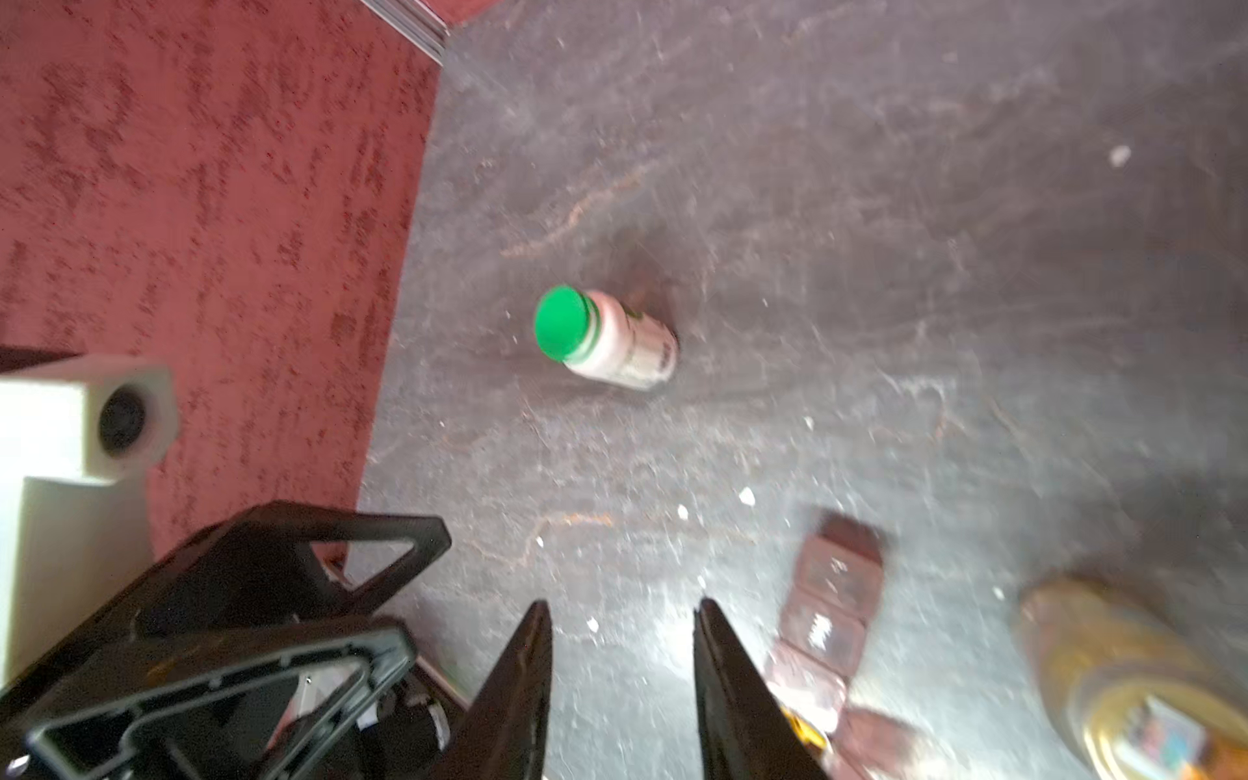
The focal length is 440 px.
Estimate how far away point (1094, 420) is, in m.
0.200
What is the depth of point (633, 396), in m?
0.350
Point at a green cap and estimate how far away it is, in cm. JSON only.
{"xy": [562, 324], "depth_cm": 25.5}
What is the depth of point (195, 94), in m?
0.468
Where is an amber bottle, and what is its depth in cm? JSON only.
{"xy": [1134, 683], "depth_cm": 12.3}
